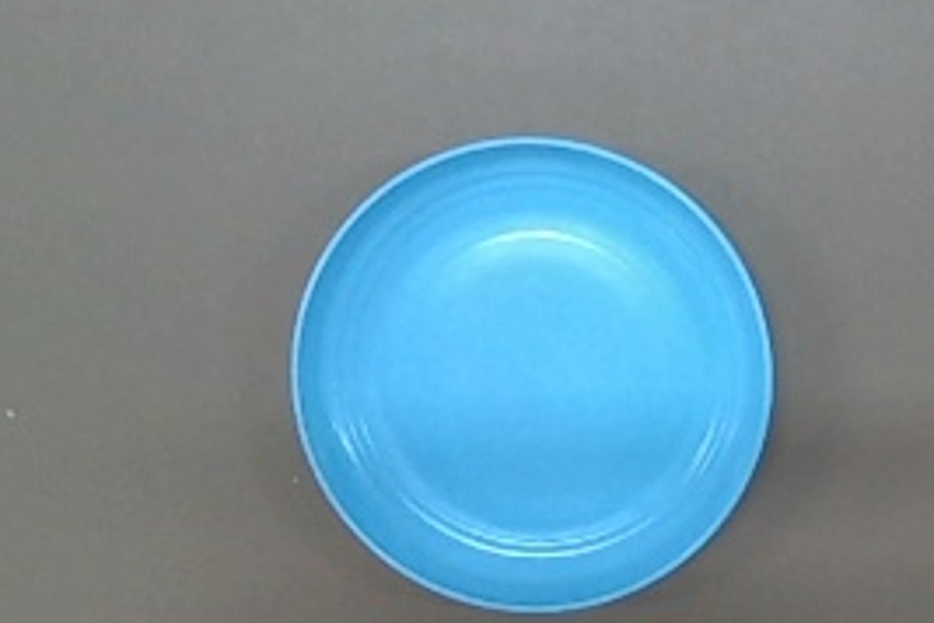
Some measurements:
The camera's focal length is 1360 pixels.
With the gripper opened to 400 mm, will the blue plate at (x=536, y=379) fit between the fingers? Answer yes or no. Yes.
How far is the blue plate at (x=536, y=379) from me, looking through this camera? Along the camera's viewing axis, the blue plate at (x=536, y=379) is 579 mm out.
